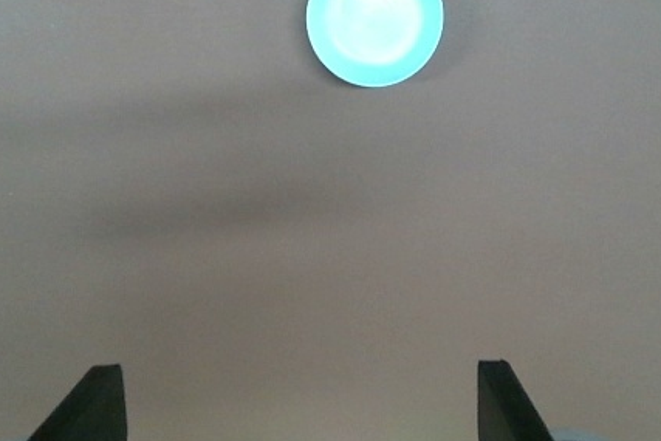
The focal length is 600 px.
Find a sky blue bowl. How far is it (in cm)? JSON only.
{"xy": [373, 8], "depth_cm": 55.8}
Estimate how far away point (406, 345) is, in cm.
65.1
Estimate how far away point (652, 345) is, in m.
0.641
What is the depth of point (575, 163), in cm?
59.4
